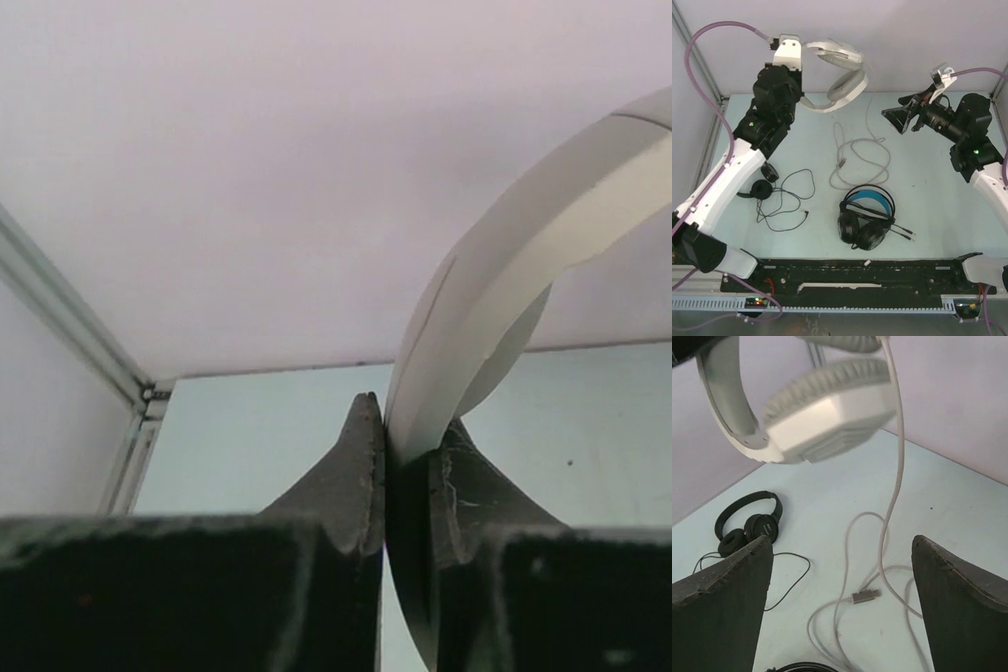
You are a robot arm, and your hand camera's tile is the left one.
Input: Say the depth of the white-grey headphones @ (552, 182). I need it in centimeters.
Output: Close to 9.4 cm.
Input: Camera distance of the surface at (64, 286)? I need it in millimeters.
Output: About 658 mm.
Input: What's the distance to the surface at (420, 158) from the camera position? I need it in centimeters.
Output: 48.6 cm from the camera.
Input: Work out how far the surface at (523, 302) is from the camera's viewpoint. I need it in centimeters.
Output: Somewhere near 9.4 cm.
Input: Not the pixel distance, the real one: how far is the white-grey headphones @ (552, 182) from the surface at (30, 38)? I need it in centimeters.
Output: It's about 47.7 cm.
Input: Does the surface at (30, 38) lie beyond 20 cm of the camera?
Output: Yes.
